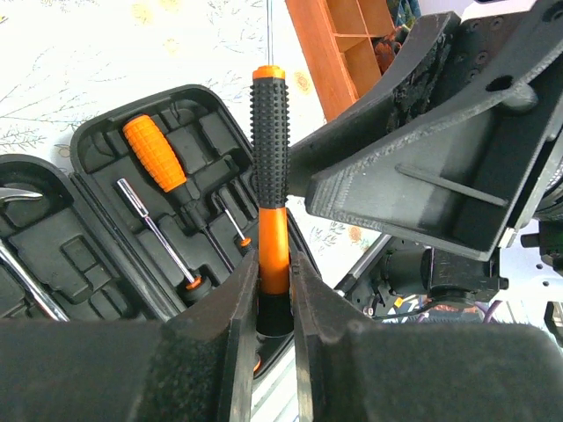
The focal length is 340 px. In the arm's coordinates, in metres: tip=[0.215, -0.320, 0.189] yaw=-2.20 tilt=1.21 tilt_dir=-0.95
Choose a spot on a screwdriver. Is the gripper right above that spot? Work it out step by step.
Screwdriver: at (269, 114)
Where the gripper would land: (152, 271)
Gap right in the image ≈ -0.034 m (as if seen from straight overhead; perspective puts the point's pixel right of the landing spot)
Gap up in the image ≈ 0.040 m
Image right, in the arm's axes = (cos(yaw), sin(yaw)) = (cos(-2.20), sin(-2.20)) = (-0.589, -0.808)
Image up, in the arm's axes = (-sin(yaw), cos(yaw)) = (0.808, -0.589)
Move = gap right × image right + gap up × image up = -0.034 × (-0.589, -0.808) + 0.040 × (0.808, -0.589) = (0.052, 0.004) m
New position = tip + move = (0.215, -0.320) + (0.052, 0.004) = (0.267, -0.316) m
Distance to move = √(0.052² + 0.004²) = 0.052 m
Lined up (within 0.02 m)? 0.052 ≥ 0.02, so no
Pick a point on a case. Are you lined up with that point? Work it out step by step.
Case: at (84, 264)
Where the gripper would land: (152, 271)
Gap right in the image ≈ -0.045 m
Gap up in the image ≈ 0.003 m
Image right, in the arm's axes = (cos(yaw), sin(yaw)) = (cos(-2.20), sin(-2.20)) = (-0.589, -0.808)
Image up, in the arm's axes = (-sin(yaw), cos(yaw)) = (0.808, -0.589)
Move = gap right × image right + gap up × image up = -0.045 × (-0.589, -0.808) + 0.003 × (0.808, -0.589) = (0.029, 0.035) m
New position = tip + move = (0.215, -0.320) + (0.029, 0.035) = (0.244, -0.285) m
Distance to move = √(0.029² + 0.035²) = 0.045 m
Lined up (within 0.02 m)? 0.045 ≥ 0.02, so no
